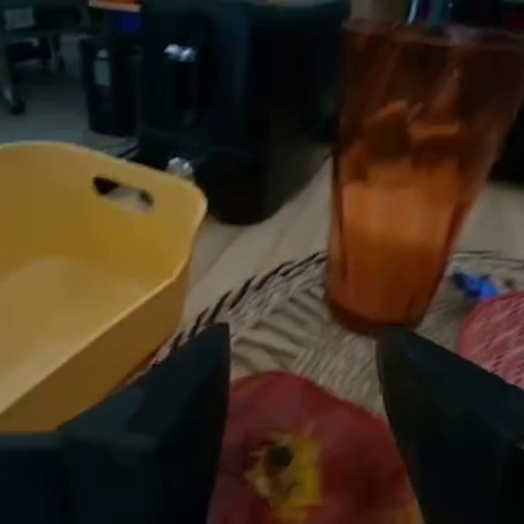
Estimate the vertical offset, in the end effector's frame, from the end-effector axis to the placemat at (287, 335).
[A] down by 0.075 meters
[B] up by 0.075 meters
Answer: A
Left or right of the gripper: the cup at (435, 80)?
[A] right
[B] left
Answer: A
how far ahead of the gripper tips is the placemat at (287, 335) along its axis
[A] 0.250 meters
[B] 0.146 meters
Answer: B
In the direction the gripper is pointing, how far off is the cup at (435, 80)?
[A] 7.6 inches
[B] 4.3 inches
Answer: B
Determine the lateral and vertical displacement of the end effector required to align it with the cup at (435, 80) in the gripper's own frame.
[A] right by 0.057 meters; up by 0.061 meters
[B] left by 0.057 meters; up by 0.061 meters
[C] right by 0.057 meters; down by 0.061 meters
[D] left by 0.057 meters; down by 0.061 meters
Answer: A
